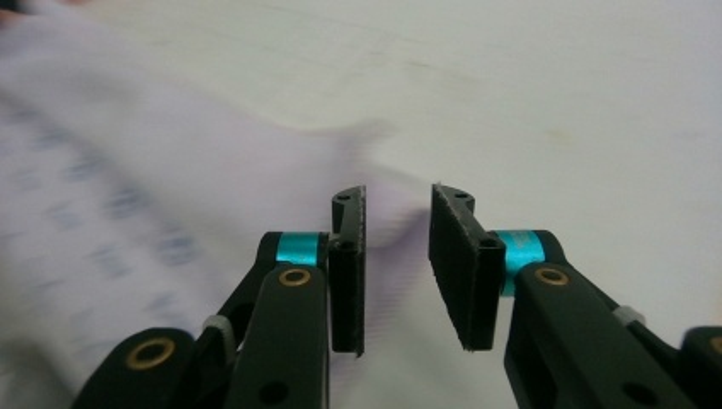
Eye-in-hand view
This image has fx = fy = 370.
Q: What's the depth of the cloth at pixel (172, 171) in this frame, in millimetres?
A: about 207 mm
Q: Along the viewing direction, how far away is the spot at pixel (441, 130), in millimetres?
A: about 192 mm
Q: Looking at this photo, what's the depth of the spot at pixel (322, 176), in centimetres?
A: about 18.8 cm
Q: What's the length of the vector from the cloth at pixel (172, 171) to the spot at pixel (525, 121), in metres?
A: about 0.191 m
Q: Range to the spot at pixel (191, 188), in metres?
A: about 0.197 m
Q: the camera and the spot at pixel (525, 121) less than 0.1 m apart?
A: no
